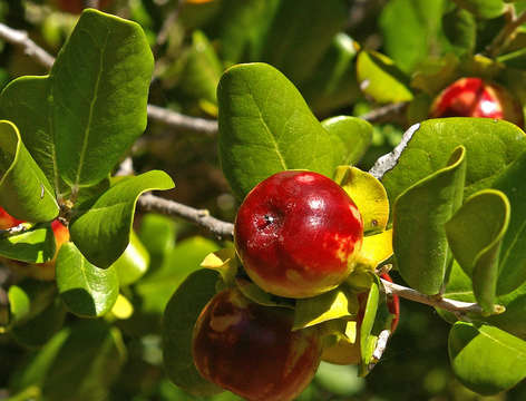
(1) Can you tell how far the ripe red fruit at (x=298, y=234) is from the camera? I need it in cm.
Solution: 17.9 cm
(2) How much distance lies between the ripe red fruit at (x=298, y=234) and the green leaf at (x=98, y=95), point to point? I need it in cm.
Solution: 4.2 cm
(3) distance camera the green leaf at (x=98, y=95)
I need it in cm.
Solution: 19.3 cm
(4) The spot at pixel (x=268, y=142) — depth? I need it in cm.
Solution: 19.5 cm
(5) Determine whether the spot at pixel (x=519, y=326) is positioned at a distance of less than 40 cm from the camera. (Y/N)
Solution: Y
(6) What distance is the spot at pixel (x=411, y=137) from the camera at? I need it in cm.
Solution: 19.2 cm
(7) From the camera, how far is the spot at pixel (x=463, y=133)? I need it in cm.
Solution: 18.9 cm
